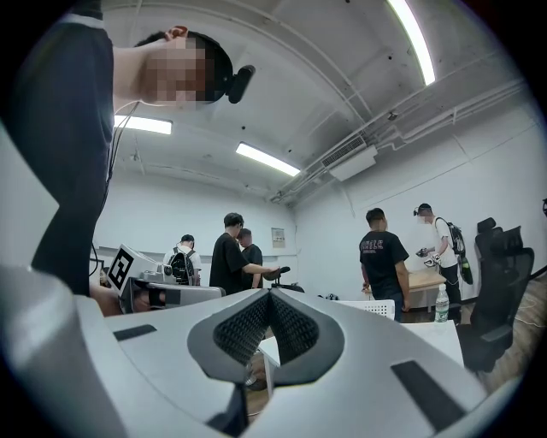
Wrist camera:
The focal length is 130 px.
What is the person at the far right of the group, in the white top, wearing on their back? A dark backpack.
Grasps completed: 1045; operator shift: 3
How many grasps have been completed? 1045 grasps
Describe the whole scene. Several people are standing and working in a white-walled room with exposed pipes and long lights overhead. A person leans in close at the upper left, and the pale gripper with its dark, textured jaws fills the foreground. A black office chair stands on the right.
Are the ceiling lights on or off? They are on.
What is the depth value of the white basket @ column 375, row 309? about 45 centimetres
